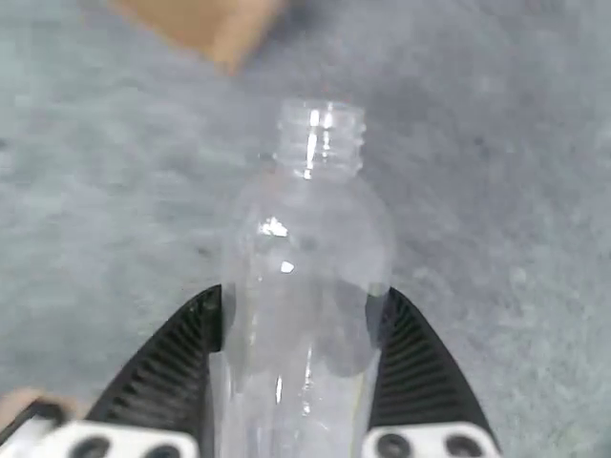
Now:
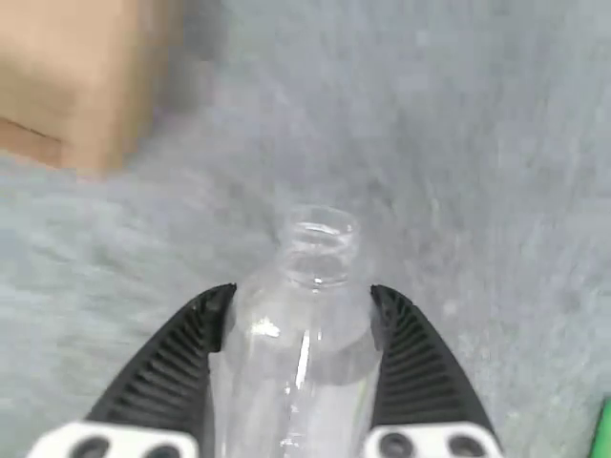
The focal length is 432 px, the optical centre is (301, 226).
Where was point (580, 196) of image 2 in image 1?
out of view
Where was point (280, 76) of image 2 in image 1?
out of view
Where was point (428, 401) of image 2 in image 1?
on the gripper
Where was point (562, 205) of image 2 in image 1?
out of view
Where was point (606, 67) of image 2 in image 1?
out of view
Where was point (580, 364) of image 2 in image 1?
out of view
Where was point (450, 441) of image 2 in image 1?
on the gripper
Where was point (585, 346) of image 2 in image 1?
out of view
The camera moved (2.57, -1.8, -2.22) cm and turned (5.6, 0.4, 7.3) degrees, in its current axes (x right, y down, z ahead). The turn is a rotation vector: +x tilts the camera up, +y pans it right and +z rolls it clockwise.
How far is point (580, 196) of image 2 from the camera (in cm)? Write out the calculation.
In image 1: out of view, so can't triangulate
Depth ~ 23.5 cm
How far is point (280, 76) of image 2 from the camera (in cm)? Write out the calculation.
In image 1: out of view, so can't triangulate
Depth ~ 20.5 cm
